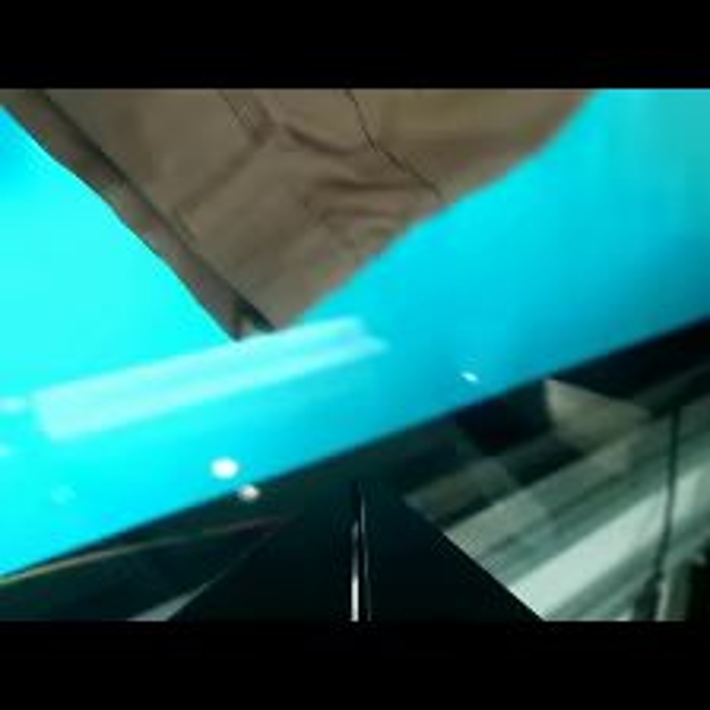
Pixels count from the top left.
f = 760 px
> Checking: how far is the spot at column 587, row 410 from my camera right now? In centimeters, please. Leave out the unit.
49.0
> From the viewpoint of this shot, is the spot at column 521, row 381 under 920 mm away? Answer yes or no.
yes
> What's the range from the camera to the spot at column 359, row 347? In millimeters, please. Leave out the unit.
343
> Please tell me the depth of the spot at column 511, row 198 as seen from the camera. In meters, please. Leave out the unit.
0.382
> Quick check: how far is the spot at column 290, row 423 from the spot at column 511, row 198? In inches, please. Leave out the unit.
6.4
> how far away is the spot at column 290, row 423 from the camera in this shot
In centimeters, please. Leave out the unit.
32.8
